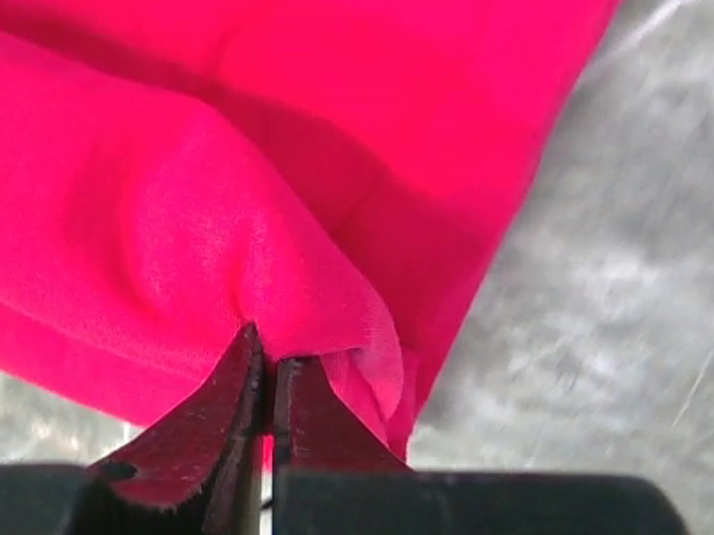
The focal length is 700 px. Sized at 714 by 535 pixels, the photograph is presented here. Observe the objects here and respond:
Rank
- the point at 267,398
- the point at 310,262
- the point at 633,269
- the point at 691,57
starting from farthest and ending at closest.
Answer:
the point at 633,269, the point at 691,57, the point at 310,262, the point at 267,398

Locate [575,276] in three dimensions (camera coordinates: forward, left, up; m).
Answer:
(0.252, -0.077, -0.003)

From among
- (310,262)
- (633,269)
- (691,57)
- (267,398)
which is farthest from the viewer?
(633,269)

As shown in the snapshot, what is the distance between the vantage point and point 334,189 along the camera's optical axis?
23.2 cm

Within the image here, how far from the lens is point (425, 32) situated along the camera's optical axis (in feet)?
0.699

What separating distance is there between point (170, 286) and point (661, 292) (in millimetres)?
179

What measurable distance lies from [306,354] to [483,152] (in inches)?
4.58

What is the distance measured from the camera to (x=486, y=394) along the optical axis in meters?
0.277

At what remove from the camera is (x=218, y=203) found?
0.143 meters

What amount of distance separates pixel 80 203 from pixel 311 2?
10.8 centimetres

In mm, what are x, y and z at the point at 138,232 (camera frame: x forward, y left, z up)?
(146, 47, 8)

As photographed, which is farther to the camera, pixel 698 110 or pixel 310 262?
pixel 698 110

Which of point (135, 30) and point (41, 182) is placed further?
point (135, 30)

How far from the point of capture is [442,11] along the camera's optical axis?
0.689 ft

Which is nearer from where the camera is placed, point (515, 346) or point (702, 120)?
point (702, 120)

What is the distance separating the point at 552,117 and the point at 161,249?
0.131 m

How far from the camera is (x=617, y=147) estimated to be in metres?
0.232

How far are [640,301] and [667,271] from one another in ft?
0.045

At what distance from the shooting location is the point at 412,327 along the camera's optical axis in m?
0.248

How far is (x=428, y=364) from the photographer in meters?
0.261

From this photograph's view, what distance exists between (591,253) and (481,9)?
9.3 centimetres

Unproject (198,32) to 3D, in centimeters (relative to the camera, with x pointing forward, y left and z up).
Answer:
(22.3, 5.2, 7.7)

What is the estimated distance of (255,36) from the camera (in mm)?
221
